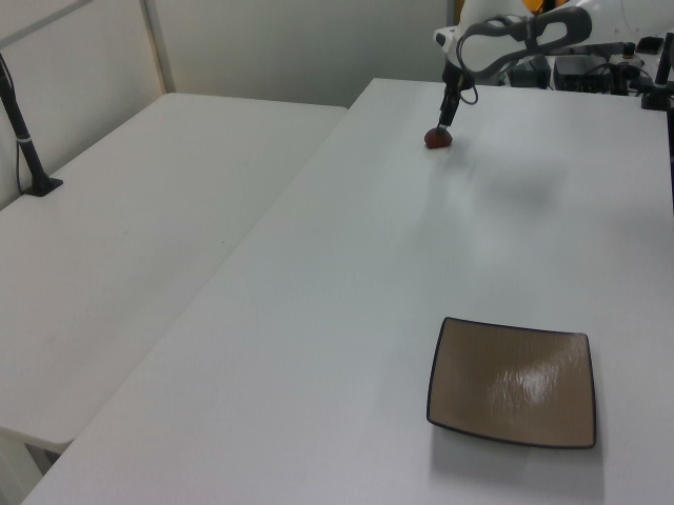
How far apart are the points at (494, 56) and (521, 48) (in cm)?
5.4
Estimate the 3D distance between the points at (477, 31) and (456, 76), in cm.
19.0
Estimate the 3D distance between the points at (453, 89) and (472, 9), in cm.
18.5
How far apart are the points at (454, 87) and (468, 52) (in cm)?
19.3
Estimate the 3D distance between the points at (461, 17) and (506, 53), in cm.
18.5
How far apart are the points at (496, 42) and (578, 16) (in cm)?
15.3
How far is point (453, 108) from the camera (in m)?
1.401
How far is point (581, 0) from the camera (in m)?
1.066
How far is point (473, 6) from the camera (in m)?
1.262
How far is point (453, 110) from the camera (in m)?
1.404
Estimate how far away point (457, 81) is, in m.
1.387
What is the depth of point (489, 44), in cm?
117.6
